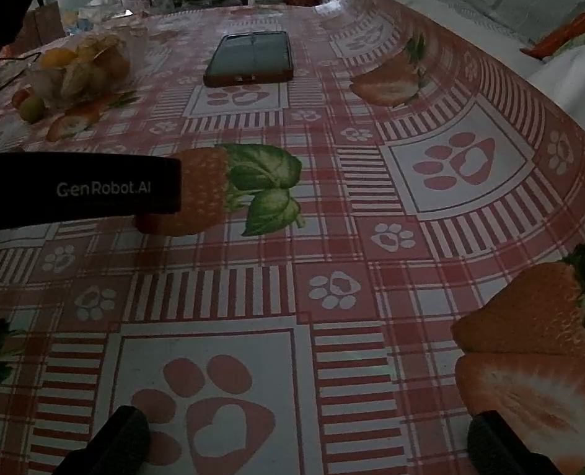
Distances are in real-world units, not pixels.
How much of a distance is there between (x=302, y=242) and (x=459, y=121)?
0.124 metres

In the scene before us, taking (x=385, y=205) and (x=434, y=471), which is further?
(x=385, y=205)

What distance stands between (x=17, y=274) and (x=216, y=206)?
4.22 inches

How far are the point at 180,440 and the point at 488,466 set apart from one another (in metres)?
0.092

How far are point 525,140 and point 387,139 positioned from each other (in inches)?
3.50

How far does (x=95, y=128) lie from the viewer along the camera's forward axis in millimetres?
257

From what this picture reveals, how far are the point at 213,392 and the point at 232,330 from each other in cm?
2.4

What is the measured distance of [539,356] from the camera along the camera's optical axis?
110 millimetres

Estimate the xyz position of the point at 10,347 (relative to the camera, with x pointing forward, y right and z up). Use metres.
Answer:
(0.124, -0.119, -0.040)

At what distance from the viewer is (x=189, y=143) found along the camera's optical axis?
227 millimetres

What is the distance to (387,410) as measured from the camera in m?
0.109

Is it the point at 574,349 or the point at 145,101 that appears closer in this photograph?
the point at 574,349

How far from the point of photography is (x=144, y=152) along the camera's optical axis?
224 millimetres

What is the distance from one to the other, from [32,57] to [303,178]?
647 millimetres

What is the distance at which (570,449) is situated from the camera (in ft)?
0.275

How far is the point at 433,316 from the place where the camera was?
5.23 inches

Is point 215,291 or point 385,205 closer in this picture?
point 215,291

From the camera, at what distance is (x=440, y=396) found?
0.111m

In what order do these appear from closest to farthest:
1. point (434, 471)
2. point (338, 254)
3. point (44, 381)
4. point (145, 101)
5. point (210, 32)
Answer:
point (434, 471)
point (44, 381)
point (338, 254)
point (145, 101)
point (210, 32)

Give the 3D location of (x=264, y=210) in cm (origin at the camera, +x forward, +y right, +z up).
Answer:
(17.9, -1.3, 1.3)

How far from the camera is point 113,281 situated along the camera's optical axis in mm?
149

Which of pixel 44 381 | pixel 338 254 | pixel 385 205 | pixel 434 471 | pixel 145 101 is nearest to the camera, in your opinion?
pixel 434 471

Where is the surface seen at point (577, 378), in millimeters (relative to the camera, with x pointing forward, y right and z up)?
(97, 97, -44)
